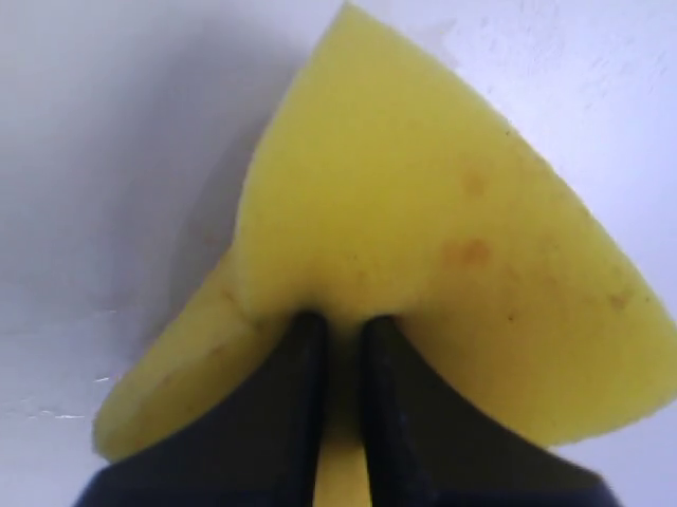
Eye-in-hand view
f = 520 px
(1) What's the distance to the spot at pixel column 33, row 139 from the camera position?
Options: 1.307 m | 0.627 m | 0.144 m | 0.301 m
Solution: 0.144 m
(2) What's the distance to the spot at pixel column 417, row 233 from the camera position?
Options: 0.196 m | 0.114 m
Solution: 0.114 m
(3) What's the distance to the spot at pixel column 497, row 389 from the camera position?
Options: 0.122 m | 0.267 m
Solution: 0.122 m
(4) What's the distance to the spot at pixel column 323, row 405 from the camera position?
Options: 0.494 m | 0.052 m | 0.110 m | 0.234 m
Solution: 0.110 m
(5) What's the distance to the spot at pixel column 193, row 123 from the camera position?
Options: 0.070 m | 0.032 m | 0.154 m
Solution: 0.154 m
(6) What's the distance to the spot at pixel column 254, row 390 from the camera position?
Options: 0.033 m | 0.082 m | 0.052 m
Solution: 0.082 m
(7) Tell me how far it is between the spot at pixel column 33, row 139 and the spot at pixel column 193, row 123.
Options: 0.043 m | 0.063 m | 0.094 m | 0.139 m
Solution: 0.043 m
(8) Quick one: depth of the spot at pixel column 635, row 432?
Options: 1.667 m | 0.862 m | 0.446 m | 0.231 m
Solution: 0.231 m
